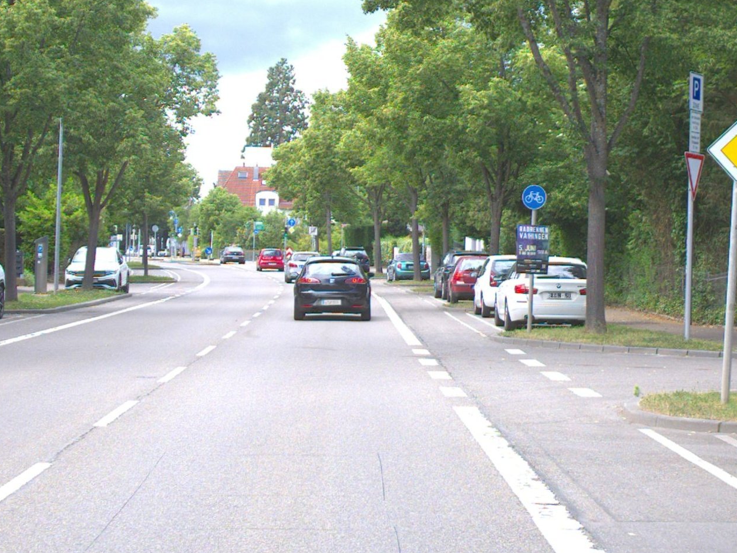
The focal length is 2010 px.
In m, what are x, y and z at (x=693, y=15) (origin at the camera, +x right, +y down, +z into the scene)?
(5.32, -4.24, 32.91)

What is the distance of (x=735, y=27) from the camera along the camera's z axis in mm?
32854

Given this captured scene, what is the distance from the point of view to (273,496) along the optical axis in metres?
12.5

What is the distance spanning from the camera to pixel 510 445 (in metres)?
16.1

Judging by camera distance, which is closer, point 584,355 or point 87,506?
point 87,506

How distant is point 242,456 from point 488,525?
4.03 meters

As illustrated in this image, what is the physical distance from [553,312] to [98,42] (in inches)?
640

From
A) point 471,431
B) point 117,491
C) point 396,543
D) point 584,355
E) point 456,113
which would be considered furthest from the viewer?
point 456,113

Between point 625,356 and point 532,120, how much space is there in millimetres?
21979

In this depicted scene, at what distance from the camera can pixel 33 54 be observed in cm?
4719

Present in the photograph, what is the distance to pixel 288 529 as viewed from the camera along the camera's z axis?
1112 cm

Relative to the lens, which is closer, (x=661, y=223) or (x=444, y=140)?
(x=661, y=223)

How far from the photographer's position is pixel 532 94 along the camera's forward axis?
50929mm

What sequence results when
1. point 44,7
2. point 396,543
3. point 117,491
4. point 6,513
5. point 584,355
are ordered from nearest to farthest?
point 396,543, point 6,513, point 117,491, point 584,355, point 44,7

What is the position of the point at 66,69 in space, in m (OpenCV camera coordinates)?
(-7.04, -4.79, 46.84)

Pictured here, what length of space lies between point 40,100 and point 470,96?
12449mm

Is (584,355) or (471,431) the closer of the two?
(471,431)

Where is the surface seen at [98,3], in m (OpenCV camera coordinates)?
(-6.36, -6.39, 47.43)

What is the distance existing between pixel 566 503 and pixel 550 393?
32.9 feet

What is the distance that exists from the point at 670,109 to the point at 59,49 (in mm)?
18512

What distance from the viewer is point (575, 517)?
38.6 feet

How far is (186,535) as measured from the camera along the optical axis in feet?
35.7

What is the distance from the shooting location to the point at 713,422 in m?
17.4
